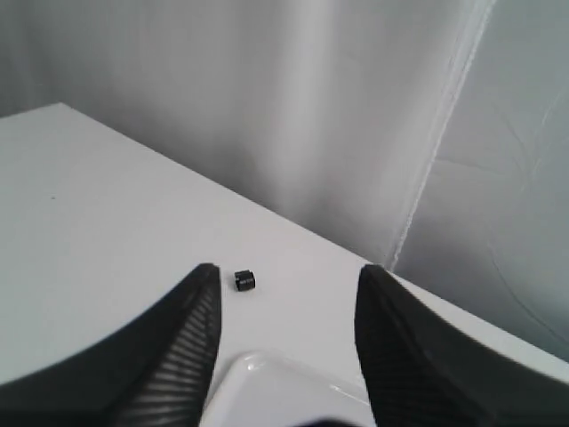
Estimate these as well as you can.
The depth of the spot at (404,208) exceeds that of the spot at (353,392) by 18.2 cm.
The depth of the spot at (442,280) exceeds that of the spot at (292,406) by 22.6 cm.
The depth of the spot at (56,51) exceeds that of the spot at (152,57) by 14.9 cm.
